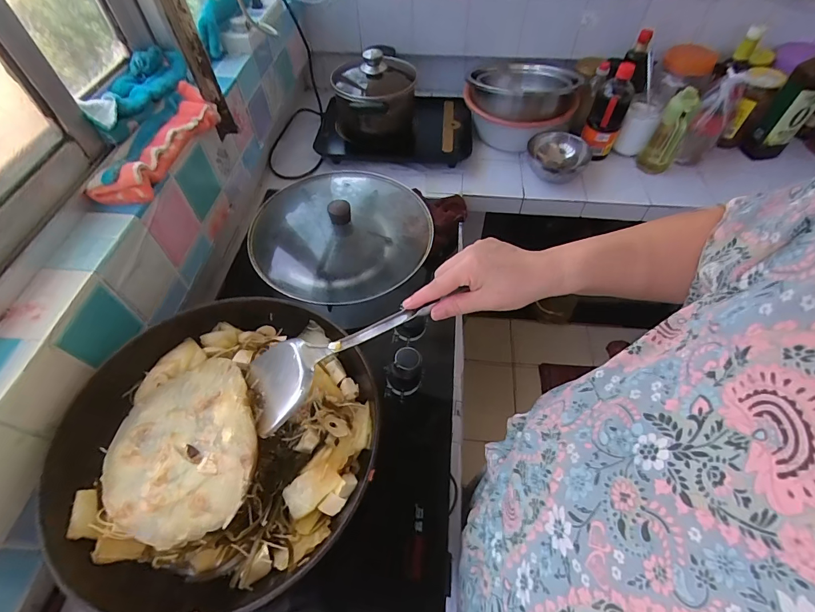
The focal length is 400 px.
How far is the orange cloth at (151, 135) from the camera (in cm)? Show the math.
Edge pixels: (198, 90), (95, 202)
True size ~ 22.4 cm
Size in the image = sqrt((198 - 95)**2 + (202 - 90)**2) = 152 px
Distance from the camera = focal length * true size / size in the image = 400 * 22.4 / 152 = 58.9 cm
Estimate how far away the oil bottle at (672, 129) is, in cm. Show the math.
Edge pixels: (694, 87), (647, 173)
True size ~ 23.4 cm
Size in the image = sqrt((694 - 647)**2 + (173 - 87)**2) = 98 px
Distance from the camera = focal length * true size / size in the image = 400 * 23.4 / 98 = 95.5 cm
